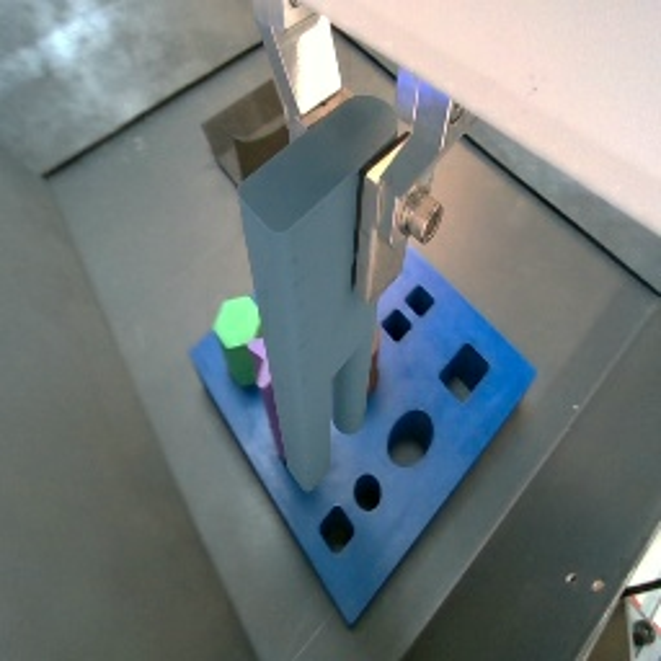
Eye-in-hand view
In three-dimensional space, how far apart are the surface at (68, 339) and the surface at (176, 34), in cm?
42.3
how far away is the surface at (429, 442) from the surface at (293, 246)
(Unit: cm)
27.9
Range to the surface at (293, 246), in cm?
11.4
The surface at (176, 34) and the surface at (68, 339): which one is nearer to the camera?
surface at (68, 339)
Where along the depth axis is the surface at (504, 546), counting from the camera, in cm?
32.1
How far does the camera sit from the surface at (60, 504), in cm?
29.7
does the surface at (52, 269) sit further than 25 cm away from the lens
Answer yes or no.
Yes.
